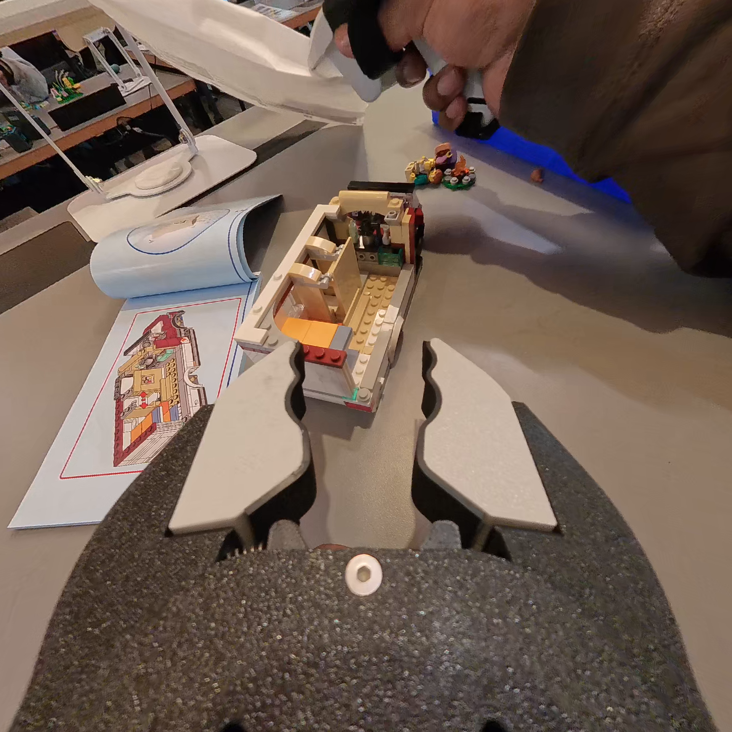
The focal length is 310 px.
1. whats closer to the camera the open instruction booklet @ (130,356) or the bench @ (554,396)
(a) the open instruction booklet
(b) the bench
b
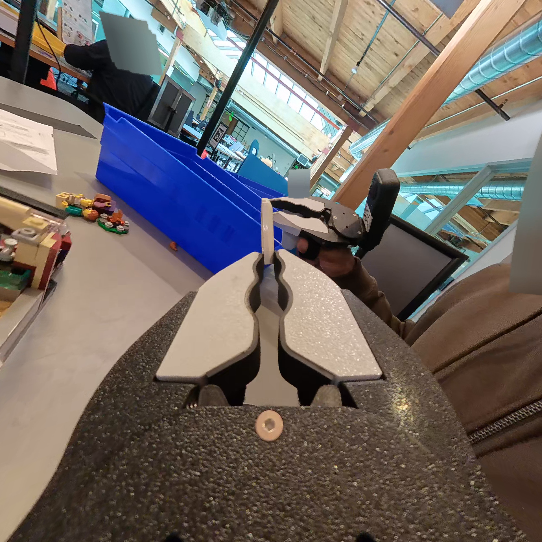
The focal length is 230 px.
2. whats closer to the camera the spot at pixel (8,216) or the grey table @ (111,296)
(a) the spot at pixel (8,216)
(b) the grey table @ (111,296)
a
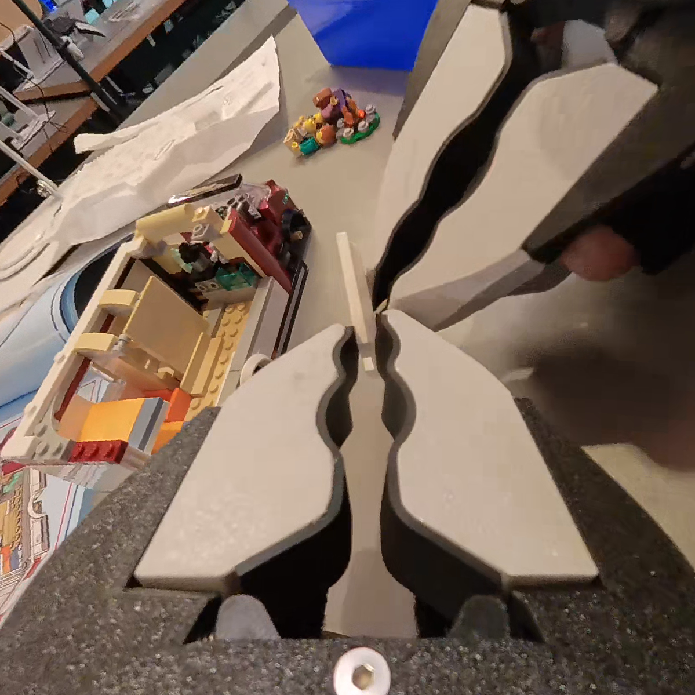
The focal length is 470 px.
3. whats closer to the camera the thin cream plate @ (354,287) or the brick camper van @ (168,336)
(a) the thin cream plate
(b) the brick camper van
a
